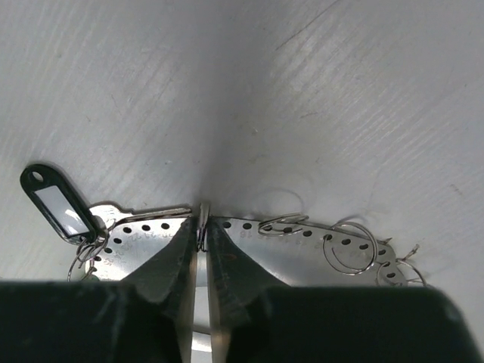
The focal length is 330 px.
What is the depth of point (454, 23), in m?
0.098
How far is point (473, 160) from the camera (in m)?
0.125
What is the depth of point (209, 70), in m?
0.112
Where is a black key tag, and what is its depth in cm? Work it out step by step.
Location: (48, 189)
Endpoints: (29, 166), (90, 242)
Size in pixels = √((90 − 29)² + (242 − 166)²) = 97 px
Real size ≈ 4.7 cm
Depth = focal length × real size ÷ size in pixels = 330 × 4.7 ÷ 97 = 16.0 cm
